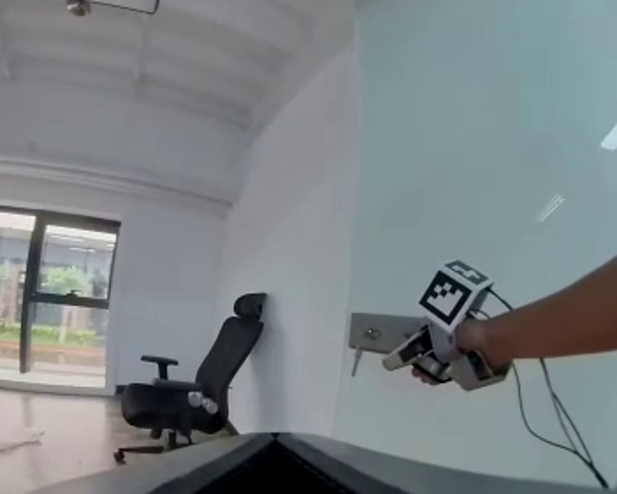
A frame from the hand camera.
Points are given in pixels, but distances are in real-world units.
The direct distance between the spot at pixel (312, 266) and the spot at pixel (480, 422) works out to 0.98m.
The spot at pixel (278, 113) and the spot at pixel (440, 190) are 1.85m apart.
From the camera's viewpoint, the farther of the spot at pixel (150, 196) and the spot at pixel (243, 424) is the spot at pixel (150, 196).
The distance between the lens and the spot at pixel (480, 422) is 0.42m.
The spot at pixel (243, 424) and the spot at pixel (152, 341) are 1.38m apart.
